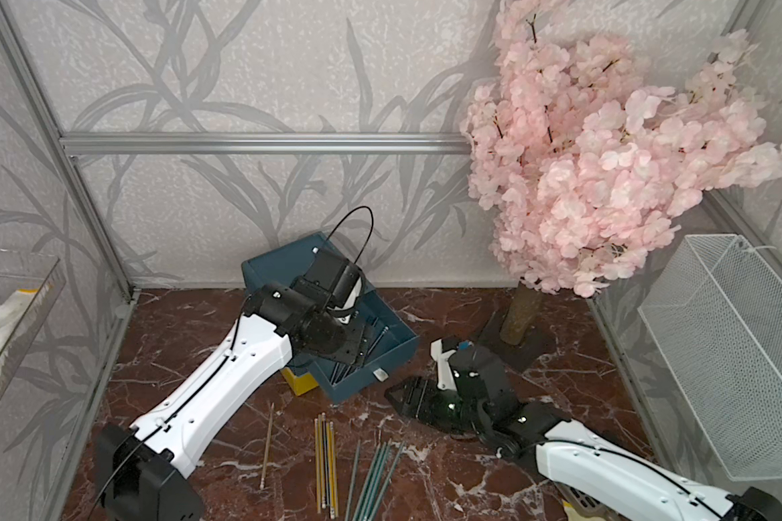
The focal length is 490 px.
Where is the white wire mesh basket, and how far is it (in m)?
(770, 406), 0.629 m
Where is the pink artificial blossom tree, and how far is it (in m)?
(581, 169), 0.627 m
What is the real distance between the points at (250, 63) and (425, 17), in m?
0.309
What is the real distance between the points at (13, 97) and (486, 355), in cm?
89.6
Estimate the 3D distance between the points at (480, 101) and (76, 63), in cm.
69.6
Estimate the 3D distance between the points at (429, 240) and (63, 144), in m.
0.795
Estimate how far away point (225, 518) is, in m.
0.874
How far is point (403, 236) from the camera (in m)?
1.164
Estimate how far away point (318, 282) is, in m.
0.620
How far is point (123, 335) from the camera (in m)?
1.152
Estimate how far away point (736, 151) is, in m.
0.589
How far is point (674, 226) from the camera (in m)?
0.658
